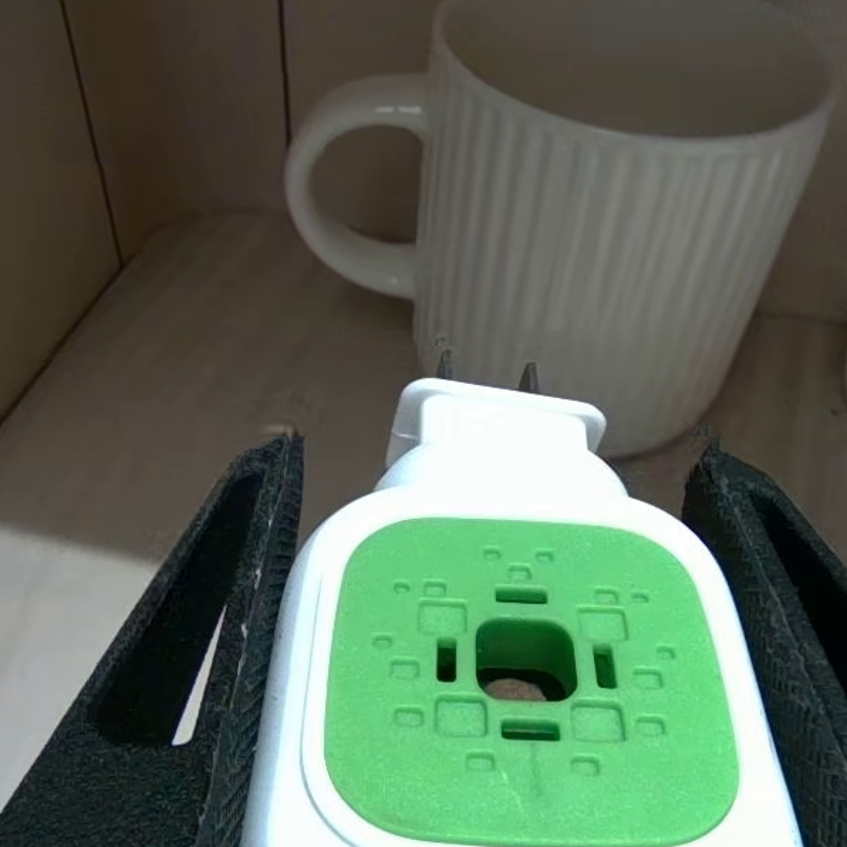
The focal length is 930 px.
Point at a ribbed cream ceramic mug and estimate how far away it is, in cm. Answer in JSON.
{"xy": [616, 252], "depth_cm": 20.7}
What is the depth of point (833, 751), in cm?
8.2
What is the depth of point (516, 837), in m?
0.07
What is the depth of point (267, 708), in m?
0.09
